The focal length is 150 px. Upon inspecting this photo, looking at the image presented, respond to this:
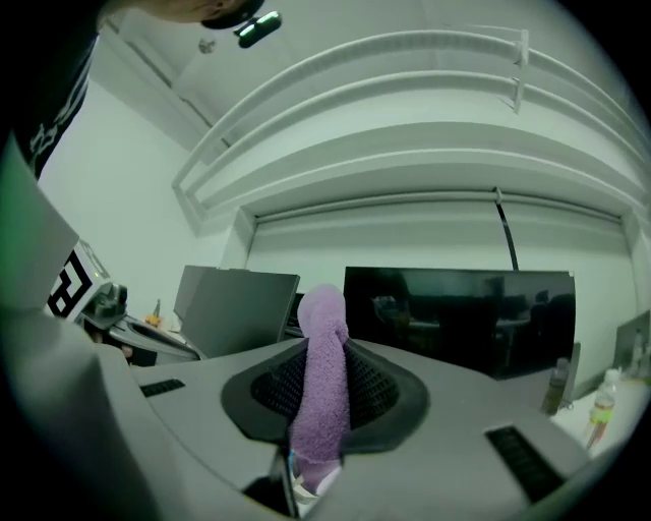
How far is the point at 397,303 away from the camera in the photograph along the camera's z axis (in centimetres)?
30.2

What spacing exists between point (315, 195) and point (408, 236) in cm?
63.6

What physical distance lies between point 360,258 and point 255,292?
0.571m

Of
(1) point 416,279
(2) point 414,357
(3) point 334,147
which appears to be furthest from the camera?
(3) point 334,147

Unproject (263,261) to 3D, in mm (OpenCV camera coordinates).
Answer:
(-506, -15, 1145)

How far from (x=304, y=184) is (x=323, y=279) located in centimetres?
59.9

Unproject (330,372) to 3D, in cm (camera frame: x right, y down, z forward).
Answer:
(0.1, 7.1, 8.7)

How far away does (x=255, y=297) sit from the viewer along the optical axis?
0.428 metres

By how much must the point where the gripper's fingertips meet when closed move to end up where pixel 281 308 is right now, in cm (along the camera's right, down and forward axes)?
(-11.7, 6.5, 27.4)

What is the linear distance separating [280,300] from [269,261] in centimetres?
80.5

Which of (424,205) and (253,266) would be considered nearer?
(424,205)

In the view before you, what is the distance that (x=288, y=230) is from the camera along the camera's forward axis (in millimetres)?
1139

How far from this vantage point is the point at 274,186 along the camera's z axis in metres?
1.038

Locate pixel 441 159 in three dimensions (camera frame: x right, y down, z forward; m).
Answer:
(0.564, -0.519, 0.584)

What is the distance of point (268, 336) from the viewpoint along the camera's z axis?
35.1 centimetres

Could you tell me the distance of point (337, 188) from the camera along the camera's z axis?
35.43 inches

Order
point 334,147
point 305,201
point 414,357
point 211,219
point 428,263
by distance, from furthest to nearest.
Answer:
point 211,219 → point 305,201 → point 334,147 → point 428,263 → point 414,357

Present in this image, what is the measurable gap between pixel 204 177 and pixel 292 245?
44.78 inches

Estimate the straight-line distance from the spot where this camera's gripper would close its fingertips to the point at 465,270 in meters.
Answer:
0.338

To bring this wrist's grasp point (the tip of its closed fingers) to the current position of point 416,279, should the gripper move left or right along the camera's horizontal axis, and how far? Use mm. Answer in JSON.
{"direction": "right", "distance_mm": 192}

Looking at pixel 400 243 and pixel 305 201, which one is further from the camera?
pixel 305 201

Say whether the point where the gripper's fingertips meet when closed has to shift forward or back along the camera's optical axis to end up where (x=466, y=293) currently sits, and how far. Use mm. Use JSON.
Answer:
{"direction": "forward", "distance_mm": 147}

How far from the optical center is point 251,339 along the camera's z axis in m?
0.360

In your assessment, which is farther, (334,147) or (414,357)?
(334,147)

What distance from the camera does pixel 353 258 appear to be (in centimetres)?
85.3

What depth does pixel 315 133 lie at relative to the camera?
2.851ft

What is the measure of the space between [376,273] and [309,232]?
2.579ft
